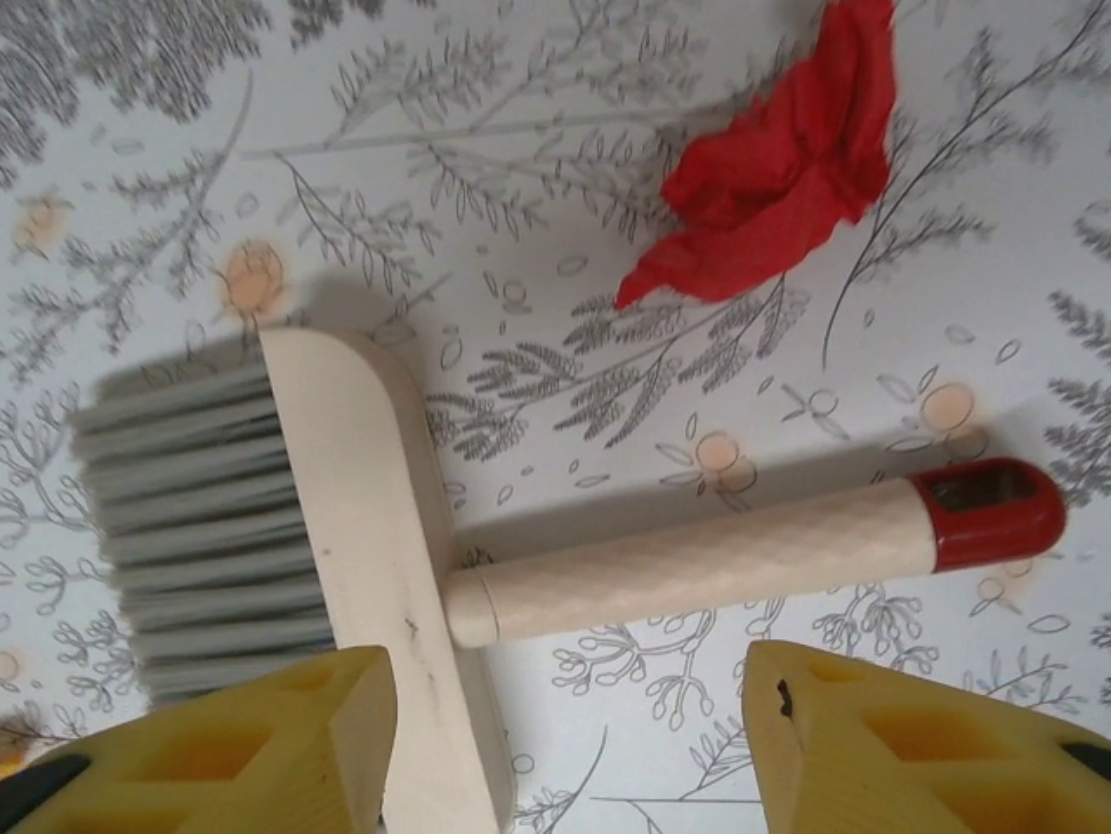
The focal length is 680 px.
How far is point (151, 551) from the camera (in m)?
0.19
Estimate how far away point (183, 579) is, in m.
0.18
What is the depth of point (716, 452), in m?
0.18
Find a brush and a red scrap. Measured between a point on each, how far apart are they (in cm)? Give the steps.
Brush: pixel (374, 504), depth ≈ 16.5 cm
Red scrap: pixel (782, 157), depth ≈ 14.7 cm
Gap in the image plane ≈ 12.2 cm
Depth gap = 16.5 - 14.7 = 1.8 cm
Total distance = sqrt(gap in the image plane^2 + depth gap^2) = sqrt(12.2^2 + 1.8^2) = 12.3 cm
